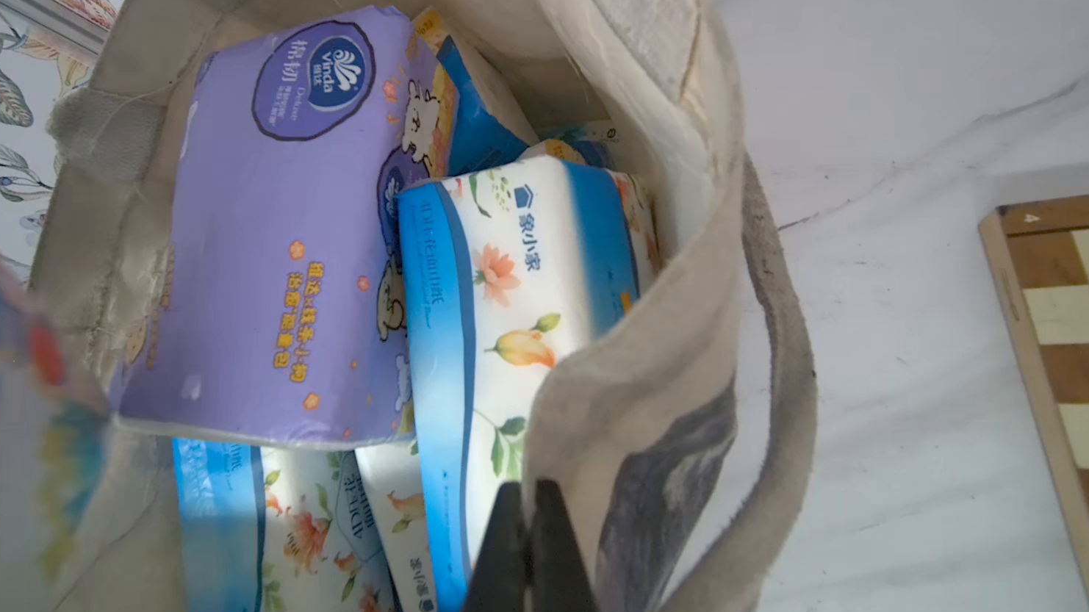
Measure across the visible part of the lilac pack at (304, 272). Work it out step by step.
Real size ≈ 13.4 cm
Opposite edges: (257, 443), (378, 8)
Size in pixels = √((378 − 257)² + (443 − 8)²) = 452 px
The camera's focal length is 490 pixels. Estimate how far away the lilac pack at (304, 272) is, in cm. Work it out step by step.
Distance = focal length × real size ÷ size in pixels = 490 × 13.4 ÷ 452 = 14.5 cm
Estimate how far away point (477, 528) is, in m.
0.14
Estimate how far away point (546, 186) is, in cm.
14.0
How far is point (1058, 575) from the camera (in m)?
0.24
